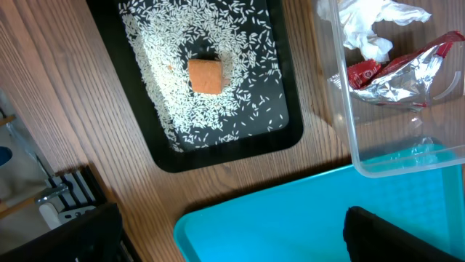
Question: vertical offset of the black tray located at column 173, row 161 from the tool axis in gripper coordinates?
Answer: 10.2 cm down

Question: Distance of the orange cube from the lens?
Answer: 26.4 cm

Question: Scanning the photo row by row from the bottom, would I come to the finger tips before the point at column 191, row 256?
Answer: no

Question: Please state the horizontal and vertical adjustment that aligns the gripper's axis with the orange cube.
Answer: 3.0 cm left / 1.8 cm up

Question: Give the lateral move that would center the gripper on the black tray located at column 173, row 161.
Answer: 8.0 cm left

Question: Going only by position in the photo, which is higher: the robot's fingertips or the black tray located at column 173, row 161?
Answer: the black tray located at column 173, row 161

